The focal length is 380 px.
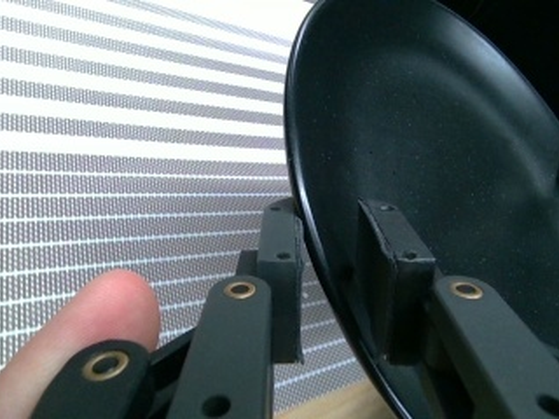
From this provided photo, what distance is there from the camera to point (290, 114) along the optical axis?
105 millimetres

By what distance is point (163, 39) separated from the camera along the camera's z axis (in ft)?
0.89

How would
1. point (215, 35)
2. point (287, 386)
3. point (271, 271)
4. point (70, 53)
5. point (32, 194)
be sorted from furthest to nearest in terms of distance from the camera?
1. point (215, 35)
2. point (70, 53)
3. point (287, 386)
4. point (32, 194)
5. point (271, 271)

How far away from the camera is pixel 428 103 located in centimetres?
18.6

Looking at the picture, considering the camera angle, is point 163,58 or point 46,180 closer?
point 46,180

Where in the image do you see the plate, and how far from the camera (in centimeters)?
(449, 201), 17.4 centimeters

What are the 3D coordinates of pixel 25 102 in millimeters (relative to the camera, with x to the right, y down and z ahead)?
(-134, -57, 204)

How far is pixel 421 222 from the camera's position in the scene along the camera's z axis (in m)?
0.16

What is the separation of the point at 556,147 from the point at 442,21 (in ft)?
0.32

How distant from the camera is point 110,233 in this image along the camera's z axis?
0.20m

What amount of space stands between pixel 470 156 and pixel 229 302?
0.555ft

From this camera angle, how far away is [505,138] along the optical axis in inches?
8.03

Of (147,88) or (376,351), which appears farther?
(147,88)

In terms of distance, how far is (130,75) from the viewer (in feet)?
0.80

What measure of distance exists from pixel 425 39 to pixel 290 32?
194 mm

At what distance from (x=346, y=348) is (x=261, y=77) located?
21.4cm

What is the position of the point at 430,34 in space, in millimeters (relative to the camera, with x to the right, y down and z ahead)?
(78, -91, 191)

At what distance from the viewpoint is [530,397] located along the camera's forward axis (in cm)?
4.7
